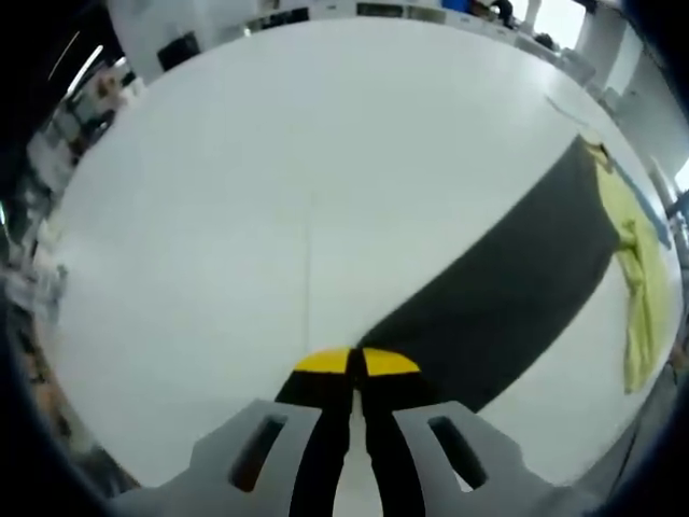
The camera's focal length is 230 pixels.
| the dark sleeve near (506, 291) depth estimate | 0.13 m |
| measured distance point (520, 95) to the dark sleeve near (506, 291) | 0.39 m |
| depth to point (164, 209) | 0.18 m |
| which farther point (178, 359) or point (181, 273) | point (181, 273) |
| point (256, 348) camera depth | 0.13 m |
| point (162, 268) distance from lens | 0.15 m |
